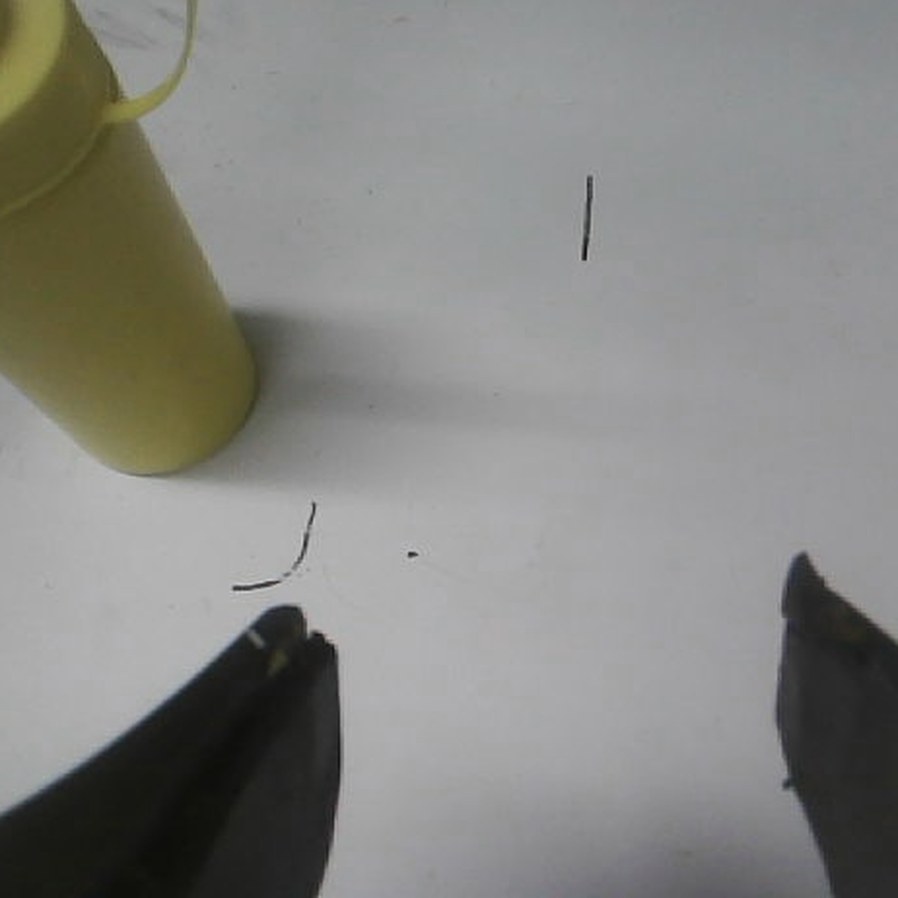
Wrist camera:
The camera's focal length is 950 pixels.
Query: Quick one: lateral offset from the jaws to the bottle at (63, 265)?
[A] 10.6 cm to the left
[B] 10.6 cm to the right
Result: A
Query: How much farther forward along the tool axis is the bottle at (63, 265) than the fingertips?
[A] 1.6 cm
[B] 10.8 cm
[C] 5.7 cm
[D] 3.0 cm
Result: B
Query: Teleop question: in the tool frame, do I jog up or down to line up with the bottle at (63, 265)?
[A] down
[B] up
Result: B
